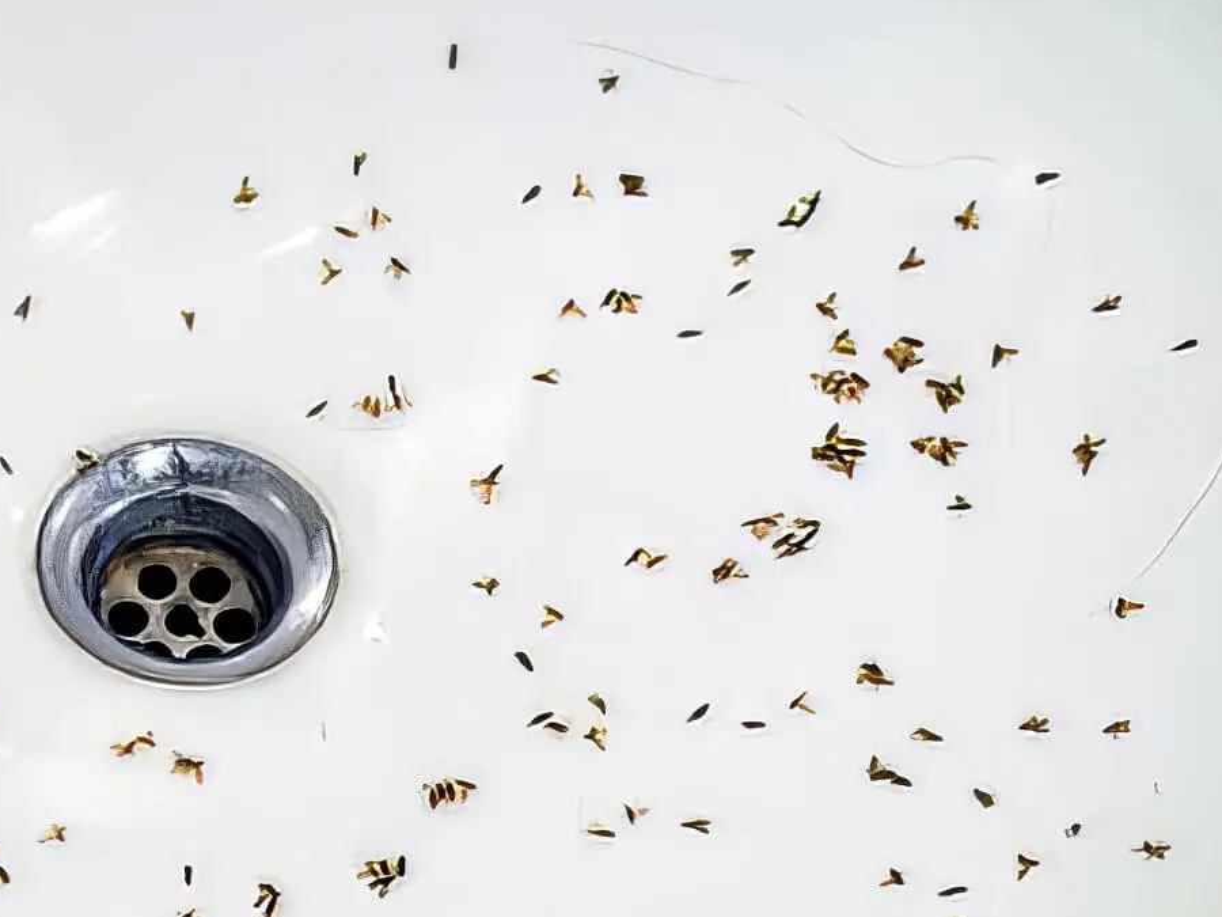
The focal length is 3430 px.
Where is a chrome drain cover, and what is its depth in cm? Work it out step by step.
Pixel: (186, 560)
Opposite edges: (40, 549), (333, 573)
Size in pixels = √((333 - 40)² + (573 - 549)²) = 294 px
True size ≈ 6.2 cm
Depth = focal length × true size / size in pixels = 3430 × 6.2 / 294 = 72.3 cm
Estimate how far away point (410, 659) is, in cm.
71.3
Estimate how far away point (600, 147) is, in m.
0.725
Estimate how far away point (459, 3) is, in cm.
71.2
